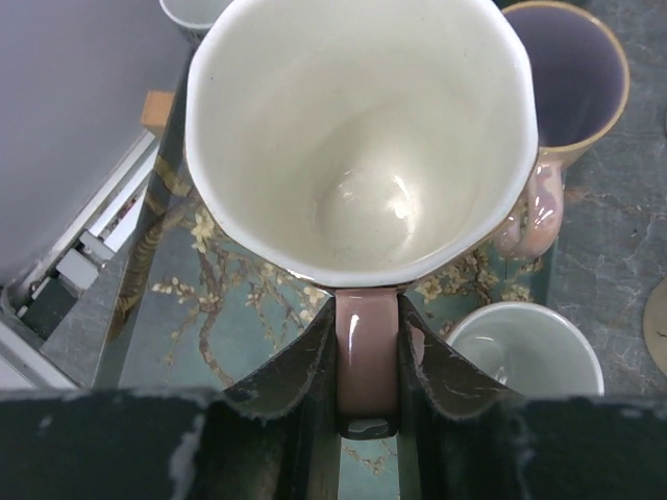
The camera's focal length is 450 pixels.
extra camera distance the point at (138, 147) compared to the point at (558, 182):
20.7cm.
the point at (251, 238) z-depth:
10.0cm.
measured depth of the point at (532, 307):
21.4cm.
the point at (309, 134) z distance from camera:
14.3cm.
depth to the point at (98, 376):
33.7cm.
